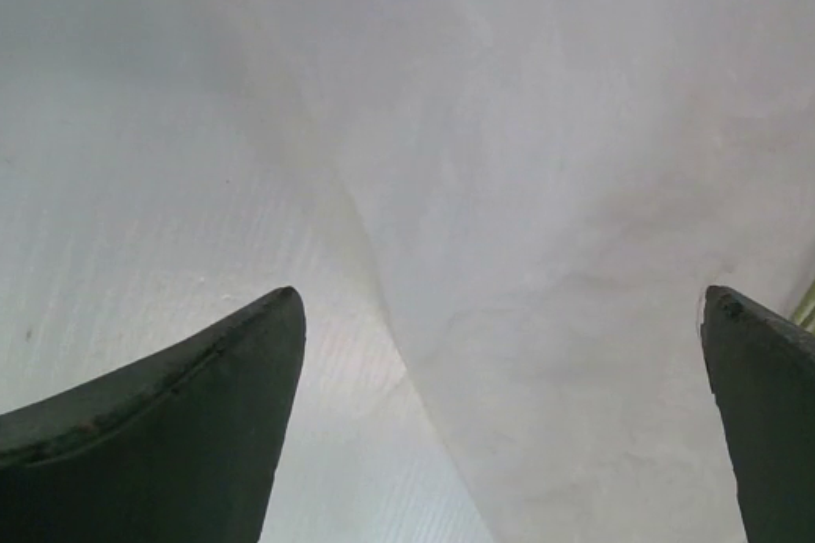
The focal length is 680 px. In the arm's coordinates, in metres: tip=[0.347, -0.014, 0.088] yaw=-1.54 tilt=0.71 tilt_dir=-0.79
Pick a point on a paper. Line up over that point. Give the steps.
Paper: at (564, 154)
Spot straight below the gripper: (367, 190)
Offset right in the image ≈ 0.076 m
Offset up in the image ≈ -0.001 m
Image right, in the arm's axes = (cos(yaw), sin(yaw)) = (cos(-1.54), sin(-1.54)) = (0.031, -1.000)
Image up, in the arm's axes = (-sin(yaw), cos(yaw)) = (1.000, 0.031)
Move = offset right · image right + offset up · image up = 0.076 · (0.031, -1.000) + (-0.001) · (1.000, 0.031) = (0.001, -0.076) m
Target = tip + move = (0.347, -0.014) + (0.001, -0.076) = (0.348, -0.090) m
Length of the move = √(0.001² + (-0.076)²) = 0.076 m
Lined up already (within 0.02 m)? 0.076 ≥ 0.02, so no
